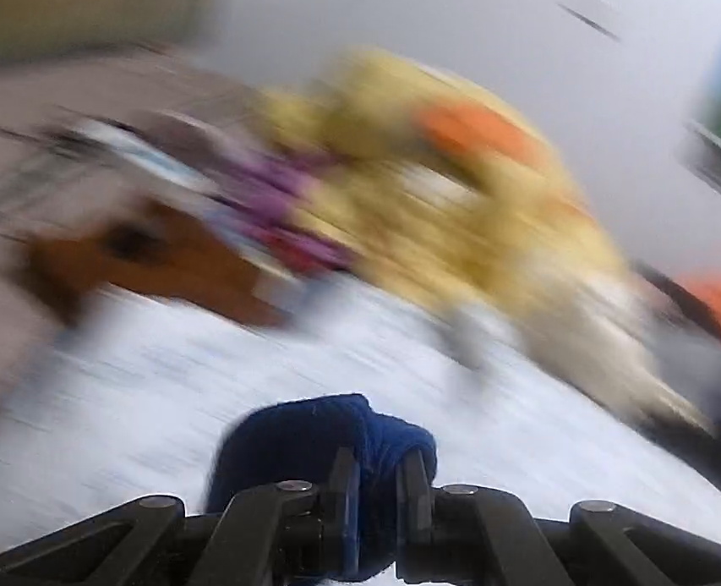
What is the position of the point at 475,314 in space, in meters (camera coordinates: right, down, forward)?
(0.137, 0.025, 0.747)

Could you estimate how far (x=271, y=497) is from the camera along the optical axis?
96 millimetres

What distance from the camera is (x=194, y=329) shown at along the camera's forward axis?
19.66 inches

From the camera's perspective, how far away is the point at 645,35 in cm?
191.1

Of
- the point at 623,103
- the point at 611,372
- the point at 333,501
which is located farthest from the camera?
the point at 623,103

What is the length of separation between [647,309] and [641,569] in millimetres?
1194

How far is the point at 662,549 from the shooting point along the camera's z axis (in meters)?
0.076

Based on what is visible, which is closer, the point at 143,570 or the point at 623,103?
the point at 143,570

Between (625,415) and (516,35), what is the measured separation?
1590mm

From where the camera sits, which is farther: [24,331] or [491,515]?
[24,331]

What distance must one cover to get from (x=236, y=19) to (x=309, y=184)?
1.466m

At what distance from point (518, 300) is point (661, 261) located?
1.650 m

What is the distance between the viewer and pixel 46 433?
37.0 cm

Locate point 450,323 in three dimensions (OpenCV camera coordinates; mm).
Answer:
(109, 37, 763)

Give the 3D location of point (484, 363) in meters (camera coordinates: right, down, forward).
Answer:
(0.138, 0.078, 0.690)

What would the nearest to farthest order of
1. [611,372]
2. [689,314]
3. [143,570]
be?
[143,570] < [611,372] < [689,314]

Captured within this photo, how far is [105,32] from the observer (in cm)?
127.6

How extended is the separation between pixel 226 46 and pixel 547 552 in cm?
227.9

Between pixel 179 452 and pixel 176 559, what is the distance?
0.367 meters

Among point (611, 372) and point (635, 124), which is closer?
point (611, 372)

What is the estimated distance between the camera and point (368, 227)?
33.81 inches

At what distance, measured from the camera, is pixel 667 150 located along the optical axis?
205.5 cm

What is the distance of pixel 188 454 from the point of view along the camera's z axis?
0.433 metres
